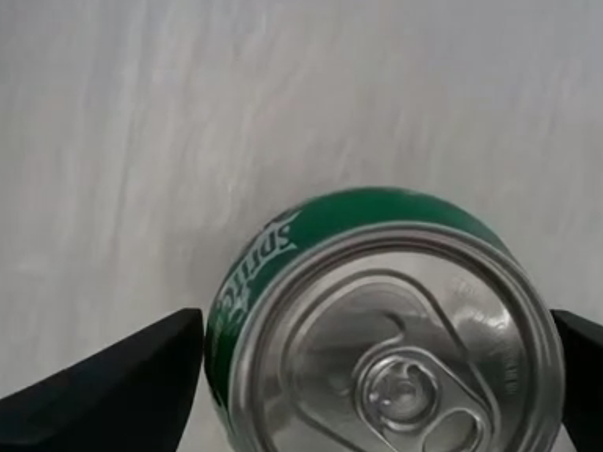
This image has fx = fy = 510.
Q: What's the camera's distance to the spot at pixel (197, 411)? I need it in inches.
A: Estimated at 8 in.
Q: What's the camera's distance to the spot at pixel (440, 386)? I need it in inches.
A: Estimated at 3 in.
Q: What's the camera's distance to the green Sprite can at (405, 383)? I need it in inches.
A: Estimated at 3 in.
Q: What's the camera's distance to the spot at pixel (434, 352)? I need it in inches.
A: Estimated at 3 in.
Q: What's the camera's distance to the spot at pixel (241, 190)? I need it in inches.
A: Estimated at 8 in.
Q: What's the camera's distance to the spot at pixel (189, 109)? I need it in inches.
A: Estimated at 8 in.
